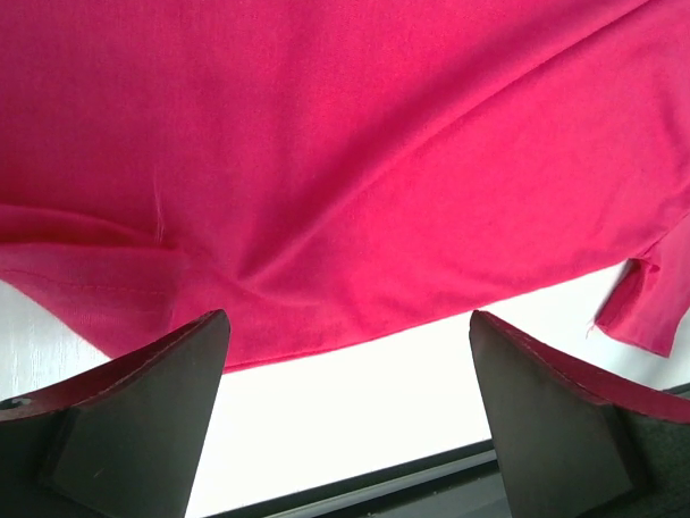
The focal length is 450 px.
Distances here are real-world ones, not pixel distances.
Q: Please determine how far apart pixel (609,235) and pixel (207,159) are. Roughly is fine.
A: 0.26 m
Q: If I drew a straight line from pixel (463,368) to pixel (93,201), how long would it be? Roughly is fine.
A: 0.22 m
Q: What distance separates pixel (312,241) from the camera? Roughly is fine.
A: 0.18 m
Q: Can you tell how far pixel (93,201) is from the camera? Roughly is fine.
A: 0.14 m
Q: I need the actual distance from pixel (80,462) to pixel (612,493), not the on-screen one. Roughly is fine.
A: 0.08 m
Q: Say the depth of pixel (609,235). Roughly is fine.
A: 0.29 m
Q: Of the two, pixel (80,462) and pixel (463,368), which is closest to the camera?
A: pixel (80,462)
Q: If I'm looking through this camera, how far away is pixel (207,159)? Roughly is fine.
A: 0.15 m
